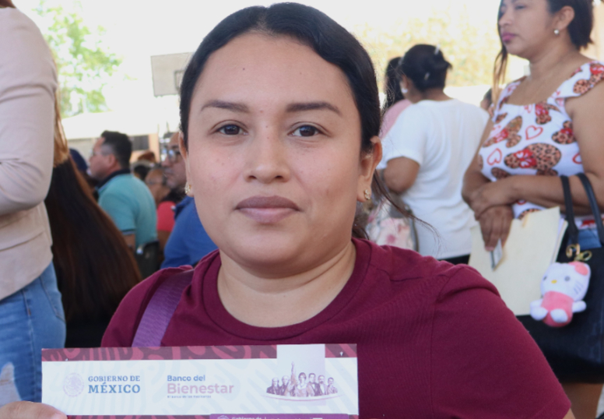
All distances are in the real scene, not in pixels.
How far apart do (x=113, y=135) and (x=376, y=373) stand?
537 centimetres

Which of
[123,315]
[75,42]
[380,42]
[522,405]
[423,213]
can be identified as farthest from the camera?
[75,42]

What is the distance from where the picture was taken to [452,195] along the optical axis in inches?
146

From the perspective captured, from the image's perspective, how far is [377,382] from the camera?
1.14 metres

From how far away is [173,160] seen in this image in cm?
753

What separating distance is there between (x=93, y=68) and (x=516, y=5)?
109ft

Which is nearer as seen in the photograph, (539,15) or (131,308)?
(131,308)

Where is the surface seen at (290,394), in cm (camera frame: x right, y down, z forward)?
(-1, 21, 94)

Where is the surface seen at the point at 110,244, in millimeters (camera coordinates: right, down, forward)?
(-763, 138, 3223)

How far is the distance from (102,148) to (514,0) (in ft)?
14.2

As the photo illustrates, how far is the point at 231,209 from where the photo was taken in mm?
1209

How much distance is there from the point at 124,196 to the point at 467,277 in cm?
432

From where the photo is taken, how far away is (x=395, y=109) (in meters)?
4.23

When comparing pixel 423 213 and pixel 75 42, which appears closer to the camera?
pixel 423 213

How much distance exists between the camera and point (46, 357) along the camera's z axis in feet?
3.26

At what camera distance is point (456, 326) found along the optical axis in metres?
1.16

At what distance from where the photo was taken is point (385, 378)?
1143 mm

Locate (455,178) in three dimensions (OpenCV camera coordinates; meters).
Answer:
(0.68, -0.13, 3.70)

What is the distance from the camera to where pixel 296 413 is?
3.05 ft

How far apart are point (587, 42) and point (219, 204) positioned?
5.84 feet

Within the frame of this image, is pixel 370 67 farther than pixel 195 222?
No

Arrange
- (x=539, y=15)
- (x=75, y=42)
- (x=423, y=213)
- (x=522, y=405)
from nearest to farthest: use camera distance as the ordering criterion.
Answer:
(x=522, y=405) < (x=539, y=15) < (x=423, y=213) < (x=75, y=42)

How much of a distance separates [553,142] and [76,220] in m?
1.79
